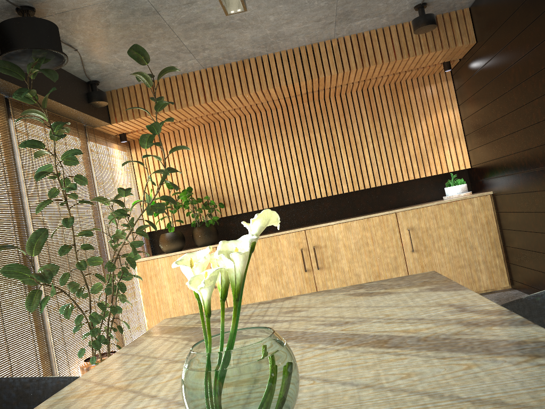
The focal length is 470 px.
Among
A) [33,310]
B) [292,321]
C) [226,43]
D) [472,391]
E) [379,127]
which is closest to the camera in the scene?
[472,391]

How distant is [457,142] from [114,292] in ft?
16.4

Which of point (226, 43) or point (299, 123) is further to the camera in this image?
point (299, 123)

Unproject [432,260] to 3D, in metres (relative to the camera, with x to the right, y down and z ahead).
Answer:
(2.10, 0.73, 6.17)

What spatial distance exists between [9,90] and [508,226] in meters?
5.65

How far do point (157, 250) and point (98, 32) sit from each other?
148 inches

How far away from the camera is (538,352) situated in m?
1.34

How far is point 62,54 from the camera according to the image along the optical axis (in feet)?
12.3

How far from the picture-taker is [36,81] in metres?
4.55

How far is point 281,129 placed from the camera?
276 inches

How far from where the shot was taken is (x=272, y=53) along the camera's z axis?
19.3ft

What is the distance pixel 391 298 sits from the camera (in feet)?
8.01

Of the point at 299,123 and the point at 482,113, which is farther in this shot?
the point at 299,123

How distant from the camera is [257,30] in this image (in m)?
5.10

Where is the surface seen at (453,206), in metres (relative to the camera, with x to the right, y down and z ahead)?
(2.36, 0.03, 6.15)

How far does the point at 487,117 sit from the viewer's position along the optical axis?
5.78 meters

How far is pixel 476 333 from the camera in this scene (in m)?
1.61

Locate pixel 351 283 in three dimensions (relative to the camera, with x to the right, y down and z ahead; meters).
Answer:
(1.05, 1.04, 6.27)

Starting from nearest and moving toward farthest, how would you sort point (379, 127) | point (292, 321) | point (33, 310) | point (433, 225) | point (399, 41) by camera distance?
1. point (292, 321)
2. point (33, 310)
3. point (399, 41)
4. point (433, 225)
5. point (379, 127)

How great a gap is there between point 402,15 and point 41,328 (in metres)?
5.05

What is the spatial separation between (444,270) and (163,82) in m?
4.36

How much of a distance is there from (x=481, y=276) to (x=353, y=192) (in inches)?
82.8

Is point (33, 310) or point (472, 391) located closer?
point (472, 391)
